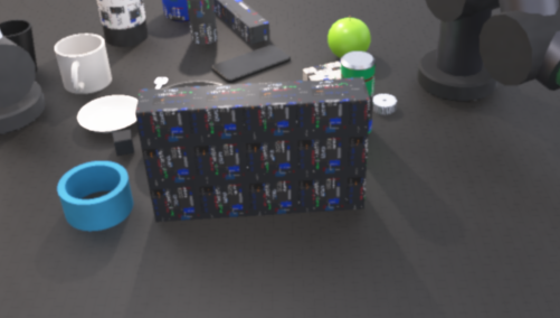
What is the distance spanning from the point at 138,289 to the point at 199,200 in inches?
5.77

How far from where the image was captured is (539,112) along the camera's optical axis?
1123 millimetres

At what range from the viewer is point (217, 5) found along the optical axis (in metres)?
1.448

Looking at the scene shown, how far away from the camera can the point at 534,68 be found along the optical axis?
3.100ft

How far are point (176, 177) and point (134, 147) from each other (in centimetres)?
21.7

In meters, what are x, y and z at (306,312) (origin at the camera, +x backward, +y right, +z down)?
(-0.800, 0.032, 0.183)

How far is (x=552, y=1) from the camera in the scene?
0.952 meters

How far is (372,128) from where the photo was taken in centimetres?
110.2

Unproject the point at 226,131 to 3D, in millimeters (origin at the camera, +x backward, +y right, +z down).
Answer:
(-850, -68, -35)

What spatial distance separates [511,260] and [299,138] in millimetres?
315

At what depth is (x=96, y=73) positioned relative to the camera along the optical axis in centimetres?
120.6

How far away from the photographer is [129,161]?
3.446 feet

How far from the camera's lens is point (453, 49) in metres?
1.135

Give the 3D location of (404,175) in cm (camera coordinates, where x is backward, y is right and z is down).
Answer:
(-100.1, 18.6, 2.4)

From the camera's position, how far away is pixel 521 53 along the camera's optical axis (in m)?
0.946
